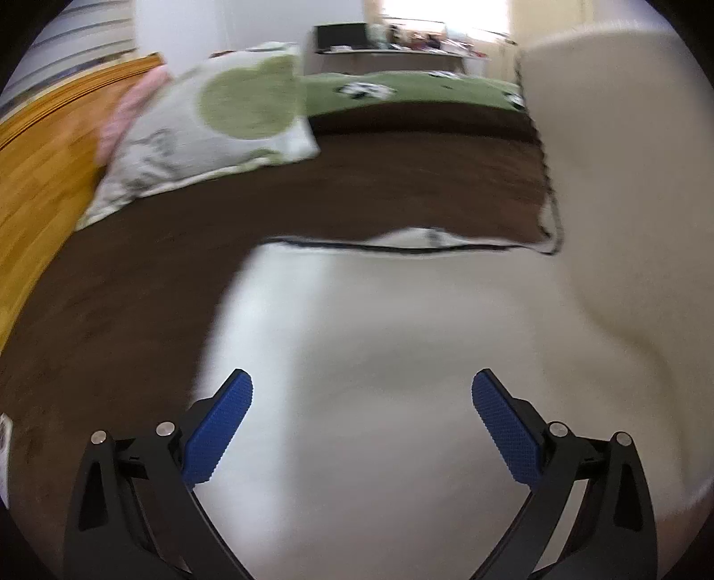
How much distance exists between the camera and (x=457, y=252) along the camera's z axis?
0.797 ft

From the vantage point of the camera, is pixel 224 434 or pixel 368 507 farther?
pixel 368 507

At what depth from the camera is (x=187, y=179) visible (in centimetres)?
45.1

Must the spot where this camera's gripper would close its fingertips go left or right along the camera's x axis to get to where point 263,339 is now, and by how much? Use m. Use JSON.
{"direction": "left", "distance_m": 0.067}

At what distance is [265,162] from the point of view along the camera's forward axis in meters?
0.447

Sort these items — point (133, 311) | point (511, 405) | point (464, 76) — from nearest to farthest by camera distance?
point (511, 405) < point (133, 311) < point (464, 76)

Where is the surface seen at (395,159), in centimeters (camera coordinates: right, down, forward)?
(6.3, -23.8, 43.2)

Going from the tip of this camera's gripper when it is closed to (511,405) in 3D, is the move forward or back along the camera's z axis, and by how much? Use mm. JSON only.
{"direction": "back", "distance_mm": 51}

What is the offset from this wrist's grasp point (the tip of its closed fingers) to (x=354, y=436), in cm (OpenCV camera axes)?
(-0.2, 4.4, 1.1)

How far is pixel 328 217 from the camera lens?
12.59 inches

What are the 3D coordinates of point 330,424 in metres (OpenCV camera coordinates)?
(-0.017, 0.074, 0.146)

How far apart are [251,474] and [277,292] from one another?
0.141m

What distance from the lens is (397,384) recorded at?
0.161 meters

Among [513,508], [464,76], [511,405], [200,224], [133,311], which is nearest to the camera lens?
[511,405]

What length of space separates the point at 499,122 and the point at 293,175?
19.43 inches

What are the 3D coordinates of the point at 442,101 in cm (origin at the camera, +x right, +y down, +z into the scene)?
(18.3, -43.0, 47.3)

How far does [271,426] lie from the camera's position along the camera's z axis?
142 mm

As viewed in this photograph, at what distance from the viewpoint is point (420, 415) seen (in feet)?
0.481

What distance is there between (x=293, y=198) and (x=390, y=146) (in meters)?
0.246

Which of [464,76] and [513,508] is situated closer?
[513,508]

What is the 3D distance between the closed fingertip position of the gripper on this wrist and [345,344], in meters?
0.054

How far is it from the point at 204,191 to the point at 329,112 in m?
0.312

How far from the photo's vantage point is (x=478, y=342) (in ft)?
0.583

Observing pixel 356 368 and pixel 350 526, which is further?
pixel 356 368

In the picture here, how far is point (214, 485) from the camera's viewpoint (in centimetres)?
11.3

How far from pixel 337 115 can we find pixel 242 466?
0.620 meters
